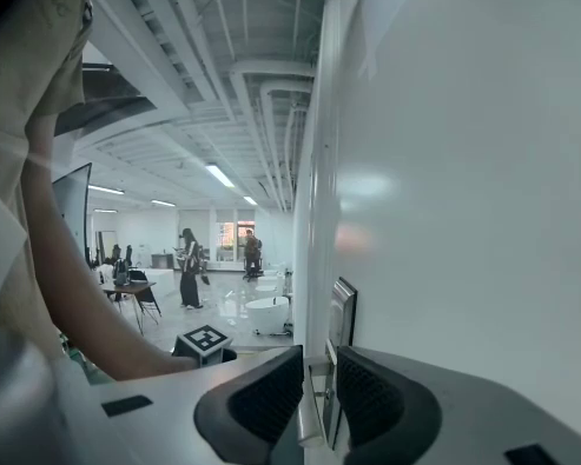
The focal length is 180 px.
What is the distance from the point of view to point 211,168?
2.79 metres

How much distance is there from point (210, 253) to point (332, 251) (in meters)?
4.47

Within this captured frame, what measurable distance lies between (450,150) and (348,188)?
174 millimetres

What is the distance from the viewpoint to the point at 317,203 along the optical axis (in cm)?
38.1

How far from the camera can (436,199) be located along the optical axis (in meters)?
0.08

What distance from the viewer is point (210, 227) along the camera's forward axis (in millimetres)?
4238

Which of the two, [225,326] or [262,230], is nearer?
[225,326]

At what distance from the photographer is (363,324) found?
0.513 ft

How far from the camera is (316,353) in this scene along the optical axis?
1.153ft

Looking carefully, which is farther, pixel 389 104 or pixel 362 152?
pixel 362 152

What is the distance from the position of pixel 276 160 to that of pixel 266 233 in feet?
7.71

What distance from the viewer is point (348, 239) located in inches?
9.02

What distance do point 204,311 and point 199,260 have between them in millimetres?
990

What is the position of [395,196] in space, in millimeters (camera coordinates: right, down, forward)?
(78, -30, 121)

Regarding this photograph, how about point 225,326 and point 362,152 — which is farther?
point 225,326

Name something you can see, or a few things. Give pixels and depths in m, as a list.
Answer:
- handle [312,409]: 0.134 m

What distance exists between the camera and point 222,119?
159.6 cm

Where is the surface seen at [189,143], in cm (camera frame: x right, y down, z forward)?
(-144.6, -129.1, 235.5)
